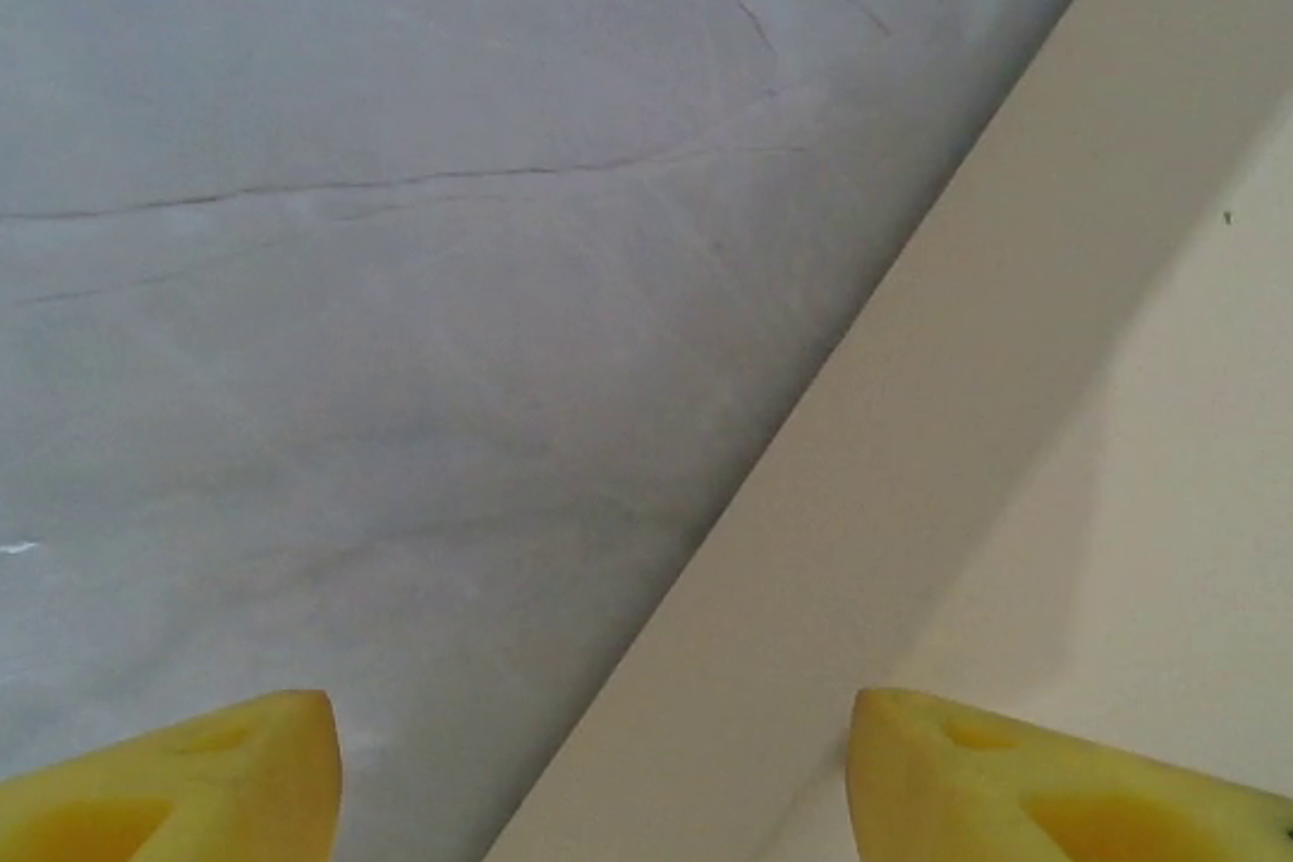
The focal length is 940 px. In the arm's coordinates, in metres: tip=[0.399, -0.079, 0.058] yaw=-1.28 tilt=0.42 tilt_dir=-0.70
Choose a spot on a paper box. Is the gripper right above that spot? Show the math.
Paper box: at (1078, 408)
Going straight down, the gripper lands at: (494, 589)
Error right in the image ≈ 0.049 m
Error up in the image ≈ 0.031 m
Image right, in the arm's axes = (cos(yaw), sin(yaw)) = (cos(-1.28), sin(-1.28)) = (0.287, -0.958)
Image up, in the arm's axes = (-sin(yaw), cos(yaw)) = (0.958, 0.287)
Move = error right × image right + error up × image up = 0.049 × (0.287, -0.958) + 0.031 × (0.958, 0.287) = (0.044, -0.038) m
Goal = tip + move = (0.399, -0.079) + (0.044, -0.038) = (0.443, -0.117) m
Distance to move = √(0.044² + (-0.038)²) = 0.058 m
Lined up (within 0.02 m)? 0.058 ≥ 0.02, so no
